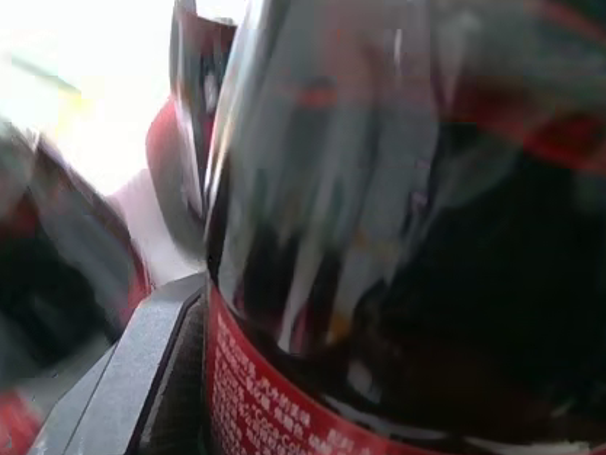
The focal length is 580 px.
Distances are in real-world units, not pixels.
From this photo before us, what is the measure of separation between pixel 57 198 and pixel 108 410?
0.195 feet

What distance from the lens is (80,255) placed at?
0.113 metres

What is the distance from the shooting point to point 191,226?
6.92 inches

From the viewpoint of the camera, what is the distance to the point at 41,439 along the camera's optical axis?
0.202 ft

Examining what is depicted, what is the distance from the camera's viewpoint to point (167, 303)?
0.082 m

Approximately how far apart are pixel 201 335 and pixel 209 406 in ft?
0.038

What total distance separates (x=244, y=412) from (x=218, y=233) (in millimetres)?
19

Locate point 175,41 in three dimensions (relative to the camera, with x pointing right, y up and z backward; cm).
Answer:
(-3.2, 4.7, -14.8)

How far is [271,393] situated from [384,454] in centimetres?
1.2

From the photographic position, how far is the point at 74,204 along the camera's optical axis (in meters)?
0.115

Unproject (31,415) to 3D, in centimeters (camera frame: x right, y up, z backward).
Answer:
(-5.2, -3.6, -11.1)

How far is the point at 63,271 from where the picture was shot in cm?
11.0

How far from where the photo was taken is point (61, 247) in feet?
0.359

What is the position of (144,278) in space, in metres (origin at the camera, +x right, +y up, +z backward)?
(-0.037, -0.012, -0.135)

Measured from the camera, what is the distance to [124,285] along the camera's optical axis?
0.123 meters

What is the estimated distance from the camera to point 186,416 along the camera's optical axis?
0.070 m
